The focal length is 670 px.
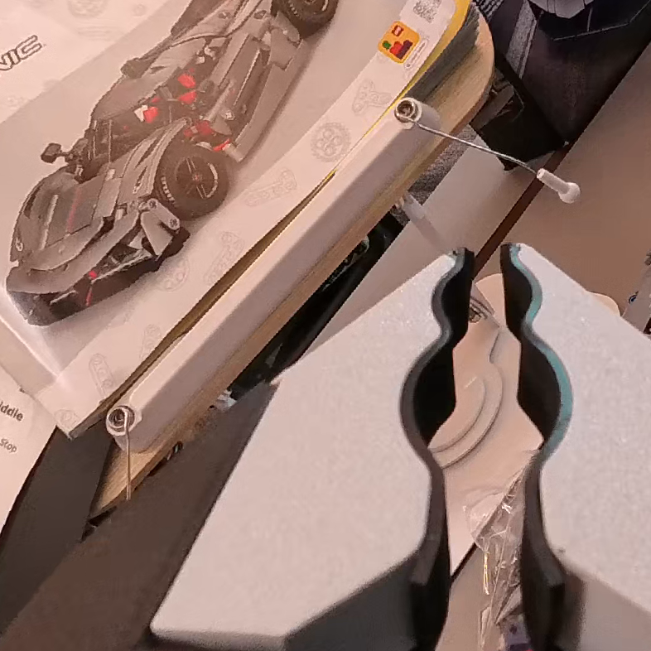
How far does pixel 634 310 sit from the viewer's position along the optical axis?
0.306 meters

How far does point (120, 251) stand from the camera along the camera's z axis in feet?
1.108

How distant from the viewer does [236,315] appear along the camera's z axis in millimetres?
320

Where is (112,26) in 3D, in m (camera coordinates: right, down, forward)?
(-0.101, -0.153, 0.379)

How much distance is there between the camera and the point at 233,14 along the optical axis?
0.363m

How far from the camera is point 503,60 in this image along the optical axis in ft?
1.687

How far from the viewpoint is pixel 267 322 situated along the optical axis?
0.336 m

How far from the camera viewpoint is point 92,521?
0.359 meters

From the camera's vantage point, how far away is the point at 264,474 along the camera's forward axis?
8.4 cm

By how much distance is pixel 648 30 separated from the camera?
553mm
